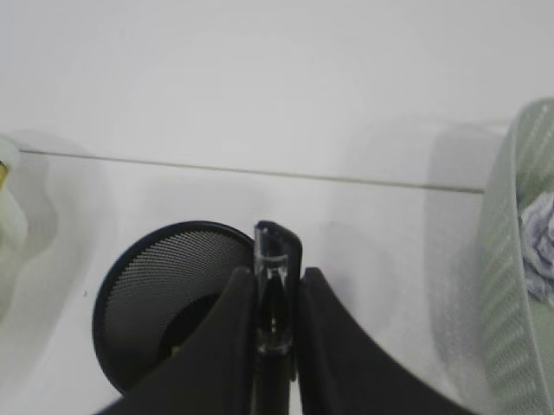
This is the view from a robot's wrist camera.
The vector from the surface at (356, 221) to the surface at (273, 218) has a length of 6.4 centimetres.
The camera sees the surface at (83, 46) at a depth of 44.3 centimetres.
Comparing the surface at (448, 143) and the surface at (450, 362), the more distant object is the surface at (448, 143).
